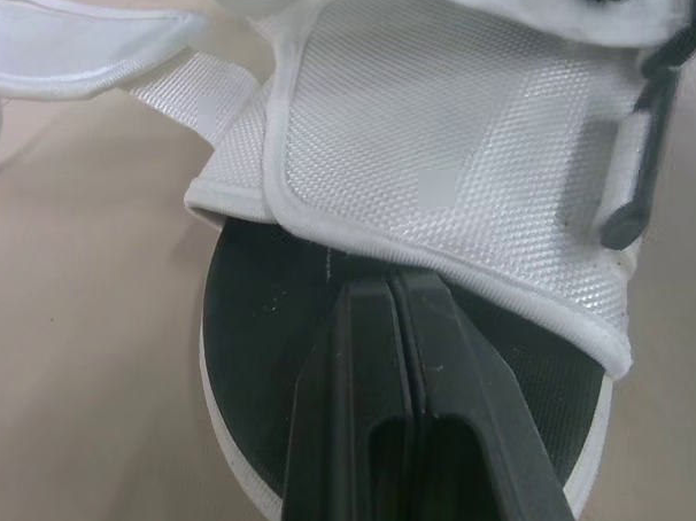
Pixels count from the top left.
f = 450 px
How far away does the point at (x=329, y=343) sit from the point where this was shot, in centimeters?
7 centimetres.
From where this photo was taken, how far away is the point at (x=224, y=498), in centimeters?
9 centimetres.
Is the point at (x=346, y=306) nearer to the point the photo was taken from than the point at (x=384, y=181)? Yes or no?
Yes.
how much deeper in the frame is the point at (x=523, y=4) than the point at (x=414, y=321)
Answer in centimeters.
4 centimetres.
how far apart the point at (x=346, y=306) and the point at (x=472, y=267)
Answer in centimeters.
3 centimetres.
